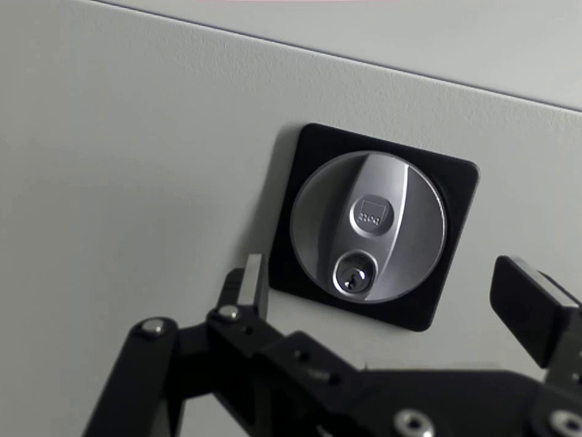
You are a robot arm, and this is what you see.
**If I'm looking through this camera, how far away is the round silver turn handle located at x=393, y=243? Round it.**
It's 19 centimeters away.

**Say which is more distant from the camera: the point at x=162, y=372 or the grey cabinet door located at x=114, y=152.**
the grey cabinet door located at x=114, y=152

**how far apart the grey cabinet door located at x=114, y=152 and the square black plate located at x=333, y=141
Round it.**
They're about 12 centimeters apart.

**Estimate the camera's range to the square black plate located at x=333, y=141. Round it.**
It's 20 centimeters away.

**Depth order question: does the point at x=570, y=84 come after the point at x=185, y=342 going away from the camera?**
yes

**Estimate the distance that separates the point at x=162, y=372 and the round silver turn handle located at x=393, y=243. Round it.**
roughly 13 centimeters

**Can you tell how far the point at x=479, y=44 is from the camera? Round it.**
21 centimeters.

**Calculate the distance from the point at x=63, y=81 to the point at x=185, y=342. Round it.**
Roughly 18 centimeters in a straight line.

